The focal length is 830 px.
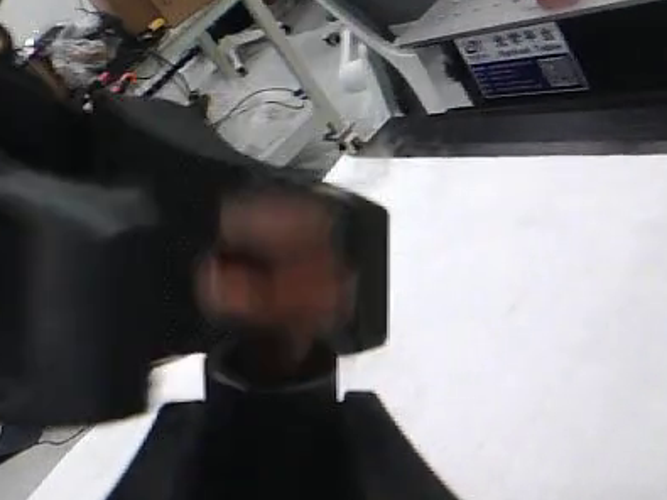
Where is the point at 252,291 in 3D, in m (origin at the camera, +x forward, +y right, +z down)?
(0.099, -0.010, 0.005)

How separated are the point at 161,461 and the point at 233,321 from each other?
0.019 meters

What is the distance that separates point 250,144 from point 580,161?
2127 millimetres

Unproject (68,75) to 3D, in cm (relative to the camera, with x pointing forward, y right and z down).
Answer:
(234.2, -77.2, -51.0)

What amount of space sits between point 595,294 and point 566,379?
6.3 centimetres

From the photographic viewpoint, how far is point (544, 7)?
697mm

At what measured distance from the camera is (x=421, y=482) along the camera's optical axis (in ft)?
0.312

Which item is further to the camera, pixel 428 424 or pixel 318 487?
pixel 428 424

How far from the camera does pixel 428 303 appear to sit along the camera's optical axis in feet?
1.895

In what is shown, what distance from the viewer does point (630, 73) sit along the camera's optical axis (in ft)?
2.202

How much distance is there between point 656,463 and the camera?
1.276 ft

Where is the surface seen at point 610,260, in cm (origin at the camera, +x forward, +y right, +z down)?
(50.8, 16.3, 0.6)

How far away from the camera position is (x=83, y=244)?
0.098 m

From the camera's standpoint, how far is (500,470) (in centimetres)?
43.3

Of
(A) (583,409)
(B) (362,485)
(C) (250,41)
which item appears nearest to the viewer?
(B) (362,485)

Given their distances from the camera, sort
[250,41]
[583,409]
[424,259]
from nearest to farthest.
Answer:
1. [583,409]
2. [424,259]
3. [250,41]

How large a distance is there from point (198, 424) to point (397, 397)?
0.417m

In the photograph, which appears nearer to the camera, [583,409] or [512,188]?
[583,409]

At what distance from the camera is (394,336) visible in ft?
1.863

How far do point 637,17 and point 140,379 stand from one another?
1.995 feet

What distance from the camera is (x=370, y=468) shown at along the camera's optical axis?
98 mm

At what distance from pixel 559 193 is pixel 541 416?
198 mm

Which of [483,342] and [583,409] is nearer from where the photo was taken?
[583,409]
